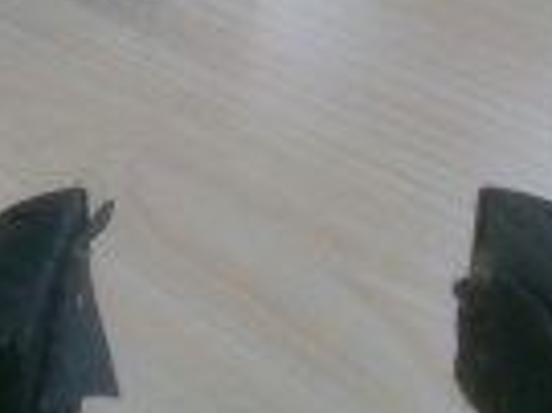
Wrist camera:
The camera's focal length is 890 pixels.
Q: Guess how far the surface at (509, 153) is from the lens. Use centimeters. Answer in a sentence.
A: The camera is separated from the surface at (509, 153) by 27.9 cm.
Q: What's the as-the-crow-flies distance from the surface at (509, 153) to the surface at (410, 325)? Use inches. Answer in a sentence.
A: The distance from the surface at (509, 153) to the surface at (410, 325) is 3.6 in.
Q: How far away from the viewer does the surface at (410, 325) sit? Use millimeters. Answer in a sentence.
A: Looking through the camera, the surface at (410, 325) is about 210 mm away.
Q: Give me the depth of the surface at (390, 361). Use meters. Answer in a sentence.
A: From the lens, the surface at (390, 361) is about 0.200 m away.
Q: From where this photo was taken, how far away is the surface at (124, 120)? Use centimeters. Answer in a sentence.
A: From the lens, the surface at (124, 120) is about 26.2 cm away.
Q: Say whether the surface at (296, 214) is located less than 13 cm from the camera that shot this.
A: nope
